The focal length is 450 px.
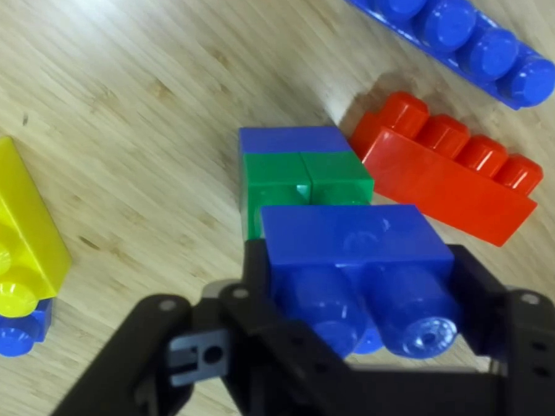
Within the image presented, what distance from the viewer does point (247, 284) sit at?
126 millimetres

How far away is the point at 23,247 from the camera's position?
264 mm

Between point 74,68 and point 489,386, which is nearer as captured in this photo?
point 489,386

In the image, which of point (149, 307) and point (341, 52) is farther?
point (341, 52)

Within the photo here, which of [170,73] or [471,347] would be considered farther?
[170,73]

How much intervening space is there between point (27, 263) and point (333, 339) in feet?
0.70

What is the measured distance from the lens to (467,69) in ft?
0.83

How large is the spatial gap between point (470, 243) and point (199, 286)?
21.2cm

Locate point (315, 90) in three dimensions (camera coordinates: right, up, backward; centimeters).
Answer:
(2.3, 7.2, -27.8)

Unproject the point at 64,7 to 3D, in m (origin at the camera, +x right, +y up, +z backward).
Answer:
(-0.112, 0.106, -0.240)

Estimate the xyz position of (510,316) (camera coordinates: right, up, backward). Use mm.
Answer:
(57, -27, -112)

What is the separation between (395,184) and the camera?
0.929 ft

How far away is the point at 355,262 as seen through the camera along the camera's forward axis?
14.9 cm

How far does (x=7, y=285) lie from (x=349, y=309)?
0.707 ft

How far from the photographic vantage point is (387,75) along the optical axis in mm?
278

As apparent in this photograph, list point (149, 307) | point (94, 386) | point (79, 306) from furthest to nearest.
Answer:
point (79, 306)
point (149, 307)
point (94, 386)

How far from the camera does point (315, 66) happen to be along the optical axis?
0.888ft

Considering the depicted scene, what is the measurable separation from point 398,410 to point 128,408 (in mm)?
49

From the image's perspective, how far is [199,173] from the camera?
299 millimetres

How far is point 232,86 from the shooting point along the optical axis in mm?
272

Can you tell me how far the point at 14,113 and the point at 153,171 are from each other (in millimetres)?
85

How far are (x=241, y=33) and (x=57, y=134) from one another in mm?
127

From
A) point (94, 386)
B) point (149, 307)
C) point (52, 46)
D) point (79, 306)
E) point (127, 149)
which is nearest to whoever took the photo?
point (94, 386)
